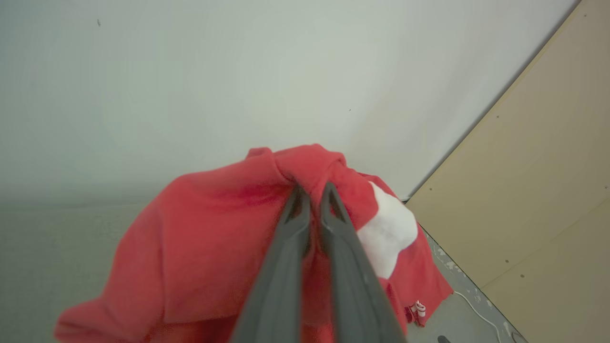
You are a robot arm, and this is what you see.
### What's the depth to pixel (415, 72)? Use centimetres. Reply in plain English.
Measured from the camera, pixel (415, 72) is 69.0 cm away.

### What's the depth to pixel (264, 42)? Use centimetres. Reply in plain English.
Measured from the camera, pixel (264, 42) is 45.0 cm away.

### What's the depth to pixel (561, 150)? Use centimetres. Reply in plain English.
Measured from the camera, pixel (561, 150) is 71.9 cm away.

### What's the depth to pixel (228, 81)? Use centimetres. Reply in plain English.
Measured from the camera, pixel (228, 81) is 46.5 cm away.

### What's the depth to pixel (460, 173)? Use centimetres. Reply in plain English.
Measured from the camera, pixel (460, 173) is 100.2 cm away.

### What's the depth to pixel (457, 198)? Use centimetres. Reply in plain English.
Measured from the camera, pixel (457, 198) is 100.1 cm away.

